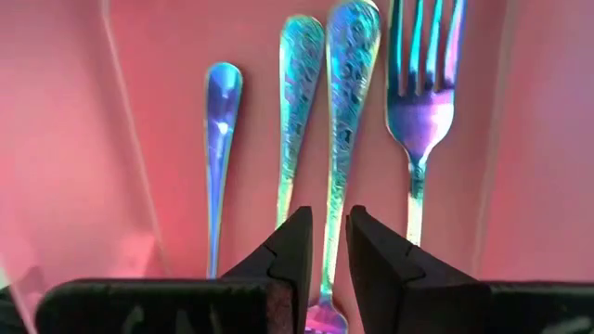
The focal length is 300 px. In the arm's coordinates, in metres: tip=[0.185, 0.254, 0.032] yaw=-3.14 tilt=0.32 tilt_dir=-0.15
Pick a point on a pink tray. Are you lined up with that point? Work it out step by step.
Pink tray: pixel (83, 139)
Going straight down, the gripper lands at: (342, 192)
Error right in the image ≈ -0.121 m
Error up in the image ≈ 0.019 m
Image right, in the arm's axes = (cos(yaw), sin(yaw)) = (cos(-3.14), sin(-3.14)) = (-1.000, -0.002)
Image up, in the arm's axes = (-sin(yaw), cos(yaw)) = (0.002, -1.000)
Move = error right × image right + error up × image up = -0.121 × (-1.000, -0.002) + 0.019 × (0.002, -1.000) = (0.121, -0.019) m
Goal = tip + move = (0.185, 0.254) + (0.121, -0.019) = (0.306, 0.235) m
Length of the move = √(0.121² + (-0.019)²) = 0.122 m
Lined up (within 0.02 m)? 0.122 ≥ 0.02, so no
